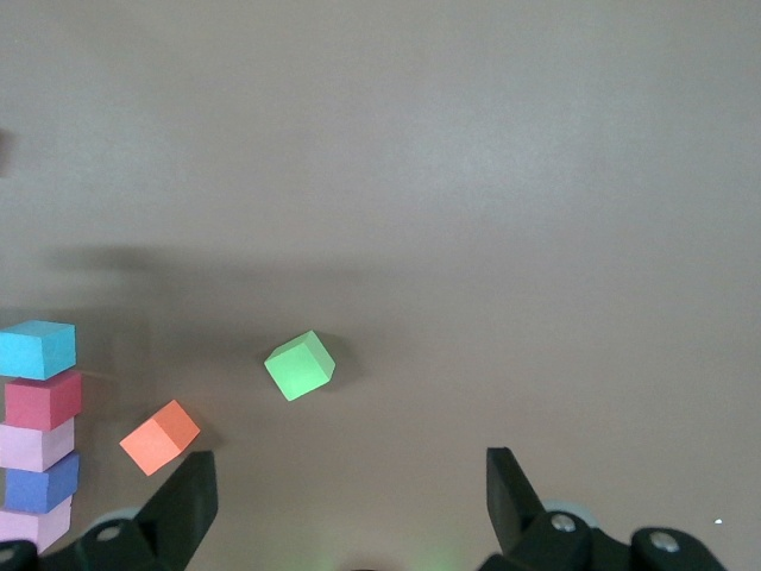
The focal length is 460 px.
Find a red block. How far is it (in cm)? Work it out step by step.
Location: (43, 400)
Edge pixels: (40, 381), (48, 430)
Span in pixels = √((48 - 40)² + (430 - 381)²) = 50 px
Actual span ≈ 6.6 cm
Depth = focal length · actual span / span in pixels = 460 · 6.6 / 50 = 60.7 cm
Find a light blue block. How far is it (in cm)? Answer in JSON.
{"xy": [36, 347], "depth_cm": 58.3}
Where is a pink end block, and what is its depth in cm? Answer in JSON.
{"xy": [33, 524], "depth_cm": 62.6}
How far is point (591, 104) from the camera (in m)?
0.553
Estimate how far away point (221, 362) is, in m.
0.636
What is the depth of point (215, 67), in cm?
56.5
